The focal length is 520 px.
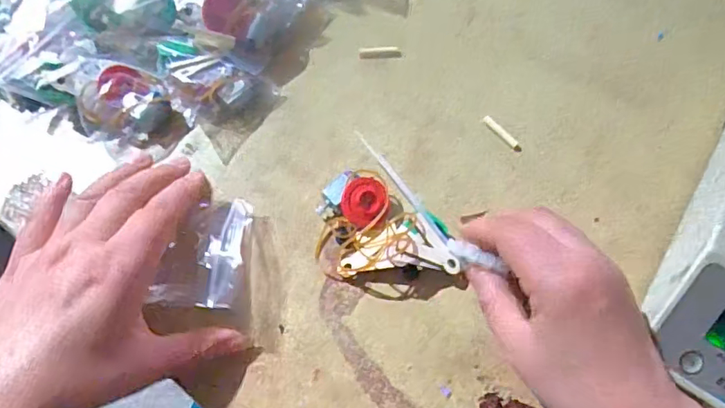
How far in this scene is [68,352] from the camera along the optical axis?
0.252 metres

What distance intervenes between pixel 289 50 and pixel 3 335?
0.835ft

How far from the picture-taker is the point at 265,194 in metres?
0.354

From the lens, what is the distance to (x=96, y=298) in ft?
0.859

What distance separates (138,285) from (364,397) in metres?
0.145

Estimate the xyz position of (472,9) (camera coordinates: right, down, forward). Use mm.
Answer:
(89, -158, 418)

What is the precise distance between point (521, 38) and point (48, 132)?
361 mm

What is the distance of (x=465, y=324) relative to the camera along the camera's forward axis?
32.6 centimetres

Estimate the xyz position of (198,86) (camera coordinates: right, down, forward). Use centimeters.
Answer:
(-11.1, -8.0, 35.2)

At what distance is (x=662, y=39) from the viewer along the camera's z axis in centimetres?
40.6

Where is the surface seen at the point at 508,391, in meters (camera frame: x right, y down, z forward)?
(0.088, 0.113, 0.313)

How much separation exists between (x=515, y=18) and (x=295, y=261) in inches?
10.29

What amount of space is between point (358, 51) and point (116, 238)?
22.0cm

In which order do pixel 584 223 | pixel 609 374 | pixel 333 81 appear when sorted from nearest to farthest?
pixel 609 374, pixel 584 223, pixel 333 81

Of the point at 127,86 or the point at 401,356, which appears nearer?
the point at 401,356

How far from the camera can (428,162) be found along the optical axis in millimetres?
366

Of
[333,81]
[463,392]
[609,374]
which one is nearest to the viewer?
[609,374]

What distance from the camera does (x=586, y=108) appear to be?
0.384 meters

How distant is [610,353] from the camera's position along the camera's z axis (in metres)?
0.242

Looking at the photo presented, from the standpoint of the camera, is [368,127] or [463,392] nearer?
[463,392]

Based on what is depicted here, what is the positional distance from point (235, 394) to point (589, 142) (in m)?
0.294

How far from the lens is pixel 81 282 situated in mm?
262

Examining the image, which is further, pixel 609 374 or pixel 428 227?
pixel 428 227
